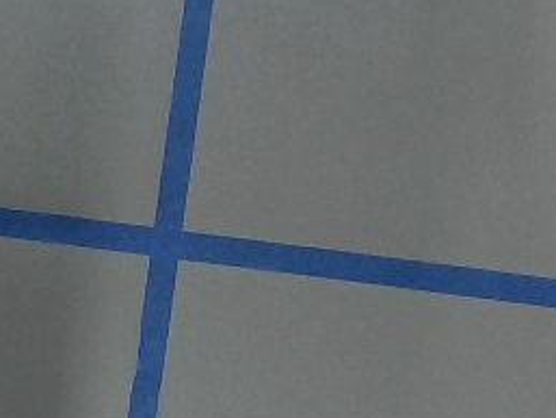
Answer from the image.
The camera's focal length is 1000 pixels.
> Work out how far the spot at pixel (89,234) is from the spot at pixel (68,395). Measure in centimeters. No need to be exact. Return JSON.
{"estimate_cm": 6}
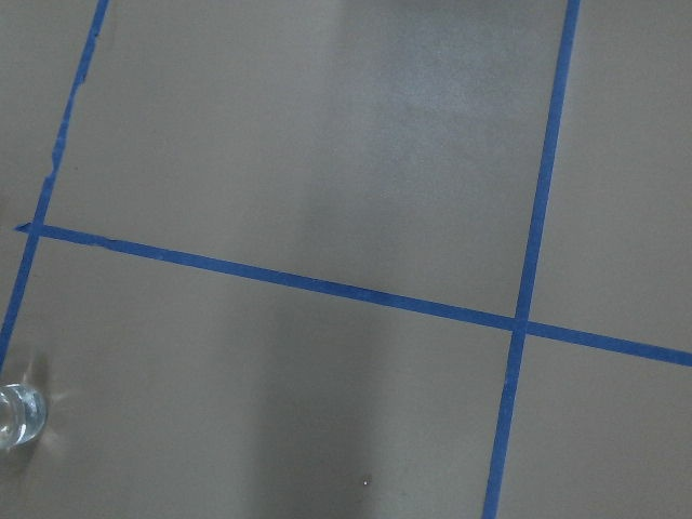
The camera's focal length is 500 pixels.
> Work out how far the spot at pixel (213,136) is from the spot at pixel (168,418). Measure in centimeters. No need to be exact. Return JSON.
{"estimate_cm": 23}
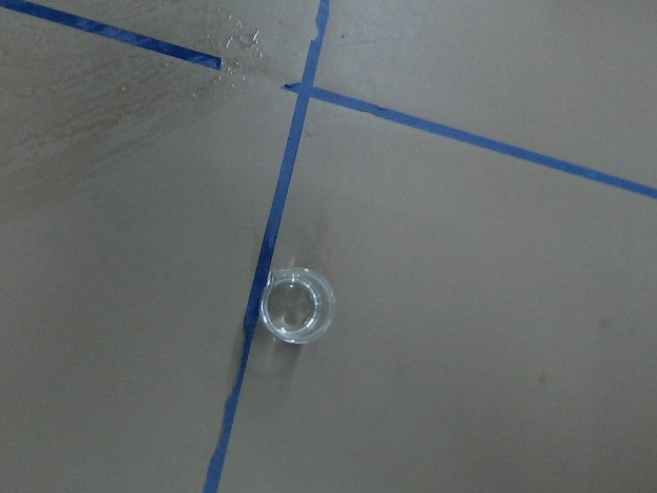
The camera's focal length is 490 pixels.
> Work out how far the spot at pixel (62,355) is from the spot at pixel (326,10). Measure in centimeters. No need to be exact. Return JSON.
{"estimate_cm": 34}
